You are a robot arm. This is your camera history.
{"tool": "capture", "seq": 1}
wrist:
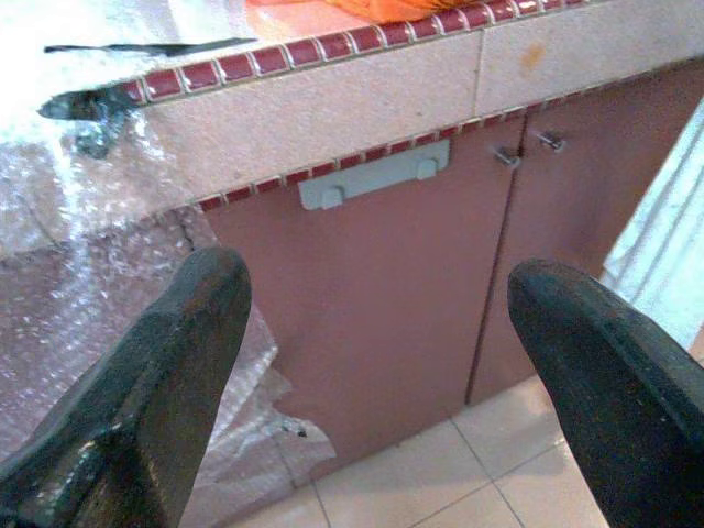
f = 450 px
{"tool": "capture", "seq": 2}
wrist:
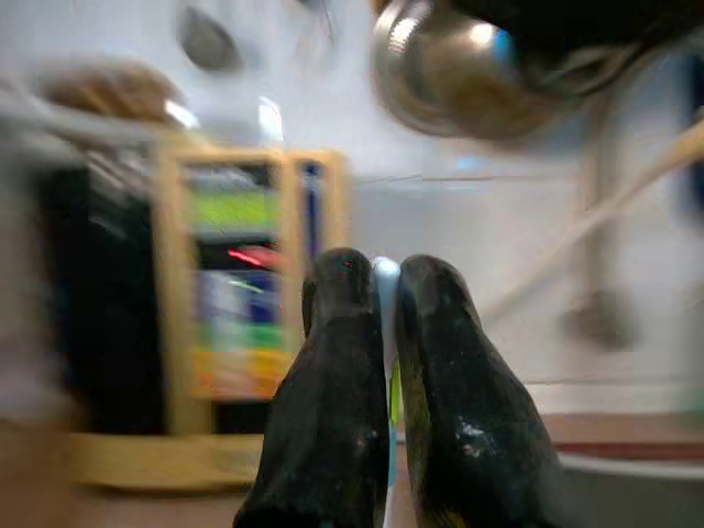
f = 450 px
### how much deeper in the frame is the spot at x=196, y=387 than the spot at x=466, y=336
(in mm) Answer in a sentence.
The offset in depth of the spot at x=196, y=387 relative to the spot at x=466, y=336 is 278 millimeters.

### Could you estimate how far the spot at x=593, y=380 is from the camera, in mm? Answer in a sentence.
The spot at x=593, y=380 is at a depth of 503 millimeters.

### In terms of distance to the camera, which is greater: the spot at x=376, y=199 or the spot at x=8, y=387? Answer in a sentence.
Comparing how far the spot at x=376, y=199 and the spot at x=8, y=387 are from the camera, the farther is the spot at x=376, y=199.

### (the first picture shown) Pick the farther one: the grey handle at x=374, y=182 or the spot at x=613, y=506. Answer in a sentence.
In terms of distance to the camera, between the grey handle at x=374, y=182 and the spot at x=613, y=506 the larger belongs to the grey handle at x=374, y=182.

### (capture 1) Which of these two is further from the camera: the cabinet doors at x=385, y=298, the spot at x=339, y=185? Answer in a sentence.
Comparing how far the cabinet doors at x=385, y=298 and the spot at x=339, y=185 are from the camera, the farther is the cabinet doors at x=385, y=298.

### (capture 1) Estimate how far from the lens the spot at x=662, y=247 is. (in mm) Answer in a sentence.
The spot at x=662, y=247 has a depth from the camera of 536 millimeters.

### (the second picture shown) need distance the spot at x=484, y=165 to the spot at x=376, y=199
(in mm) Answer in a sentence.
As the crow flies, the spot at x=484, y=165 to the spot at x=376, y=199 is 126 millimeters.

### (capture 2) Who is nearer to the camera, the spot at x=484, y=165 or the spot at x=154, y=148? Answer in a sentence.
Of the spot at x=484, y=165 and the spot at x=154, y=148, the one in front from the camera's view is the spot at x=154, y=148.

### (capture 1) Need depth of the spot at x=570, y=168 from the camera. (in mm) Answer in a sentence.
The depth at the spot at x=570, y=168 is 517 millimeters.

